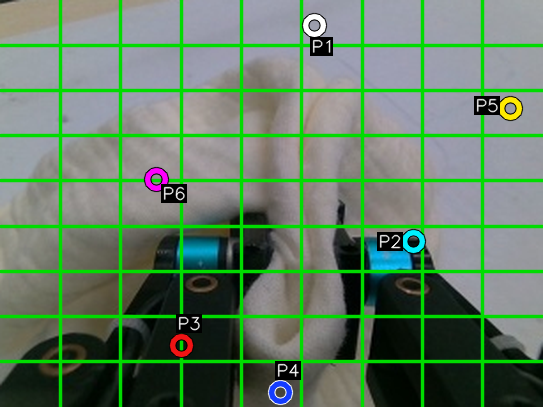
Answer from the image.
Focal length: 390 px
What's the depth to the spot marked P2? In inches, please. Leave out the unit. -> 3.6
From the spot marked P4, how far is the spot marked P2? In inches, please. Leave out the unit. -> 1.8
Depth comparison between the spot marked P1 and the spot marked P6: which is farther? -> spot marked P1
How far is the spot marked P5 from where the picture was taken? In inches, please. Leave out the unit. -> 11.3
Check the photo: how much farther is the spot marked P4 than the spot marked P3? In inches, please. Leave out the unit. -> 0.9
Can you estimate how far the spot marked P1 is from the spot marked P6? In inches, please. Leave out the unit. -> 10.1
